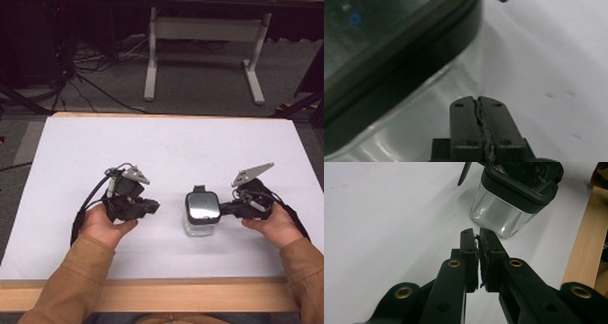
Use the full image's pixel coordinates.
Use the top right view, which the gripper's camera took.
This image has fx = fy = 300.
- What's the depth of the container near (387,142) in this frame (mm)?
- 141mm
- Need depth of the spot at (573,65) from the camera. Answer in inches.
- 6.1in
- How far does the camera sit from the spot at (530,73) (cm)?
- 15.5cm
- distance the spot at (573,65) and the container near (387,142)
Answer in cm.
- 10.1cm
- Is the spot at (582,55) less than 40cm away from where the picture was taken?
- yes
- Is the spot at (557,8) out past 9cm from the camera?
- yes
